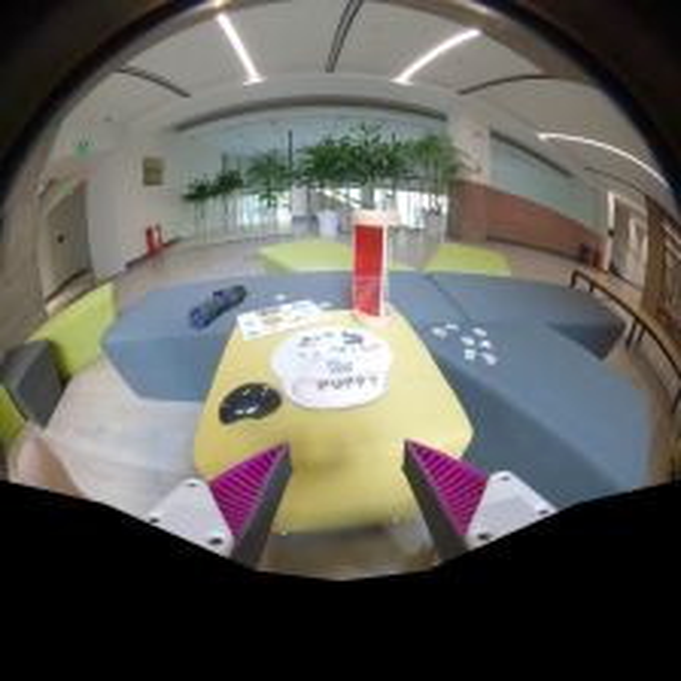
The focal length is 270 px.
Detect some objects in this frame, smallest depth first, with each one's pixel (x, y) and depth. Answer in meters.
1. black computer mouse: [250, 399]; 0.368 m
2. white puppy placemat: [326, 366]; 0.473 m
3. lime green bench: [299, 256]; 1.339 m
4. lime green bench: [451, 256]; 1.405 m
5. green potted plant: [326, 165]; 3.309 m
6. green potted plant: [436, 159]; 3.415 m
7. red fire extinguisher: [153, 235]; 3.991 m
8. green potted plant: [199, 193]; 5.028 m
9. green potted plant: [226, 183]; 5.108 m
10. green potted plant: [269, 177]; 5.208 m

